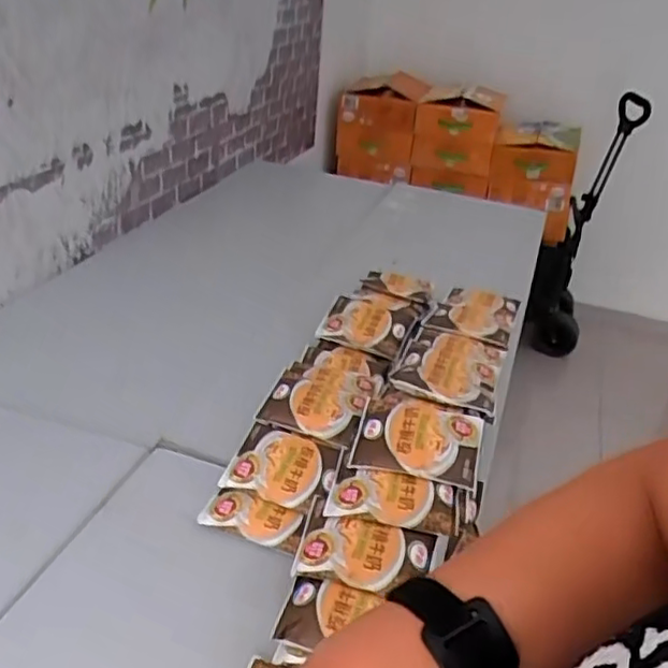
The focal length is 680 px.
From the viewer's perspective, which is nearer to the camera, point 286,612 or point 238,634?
point 286,612

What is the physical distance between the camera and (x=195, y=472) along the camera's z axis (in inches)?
31.72

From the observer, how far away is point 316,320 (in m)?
1.830

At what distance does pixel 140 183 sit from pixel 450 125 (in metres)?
1.211

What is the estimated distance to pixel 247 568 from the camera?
2.345ft

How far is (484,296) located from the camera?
1208mm

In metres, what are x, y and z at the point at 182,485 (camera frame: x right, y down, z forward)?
(-0.174, 0.174, 0.779)

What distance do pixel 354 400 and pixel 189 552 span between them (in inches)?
10.55

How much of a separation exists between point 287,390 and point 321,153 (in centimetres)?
168.5

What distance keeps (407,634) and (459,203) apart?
4.588 feet

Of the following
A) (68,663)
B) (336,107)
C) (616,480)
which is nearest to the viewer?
(616,480)

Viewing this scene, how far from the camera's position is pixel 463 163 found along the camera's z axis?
235.0 centimetres

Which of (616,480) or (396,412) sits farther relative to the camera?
(396,412)

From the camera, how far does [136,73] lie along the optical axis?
4.182 ft

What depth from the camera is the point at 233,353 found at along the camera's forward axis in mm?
1767

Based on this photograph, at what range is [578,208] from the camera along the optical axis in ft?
7.615

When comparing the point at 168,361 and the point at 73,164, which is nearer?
the point at 73,164

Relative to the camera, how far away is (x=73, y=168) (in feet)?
3.885

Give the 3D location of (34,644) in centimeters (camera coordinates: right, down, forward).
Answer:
(-30.3, 31.5, 69.0)

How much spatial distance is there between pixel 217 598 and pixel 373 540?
0.187m

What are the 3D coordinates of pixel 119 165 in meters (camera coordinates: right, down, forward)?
(-0.415, -0.326, 1.322)

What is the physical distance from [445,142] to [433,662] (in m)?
2.130

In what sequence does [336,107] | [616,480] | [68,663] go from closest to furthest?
[616,480]
[68,663]
[336,107]
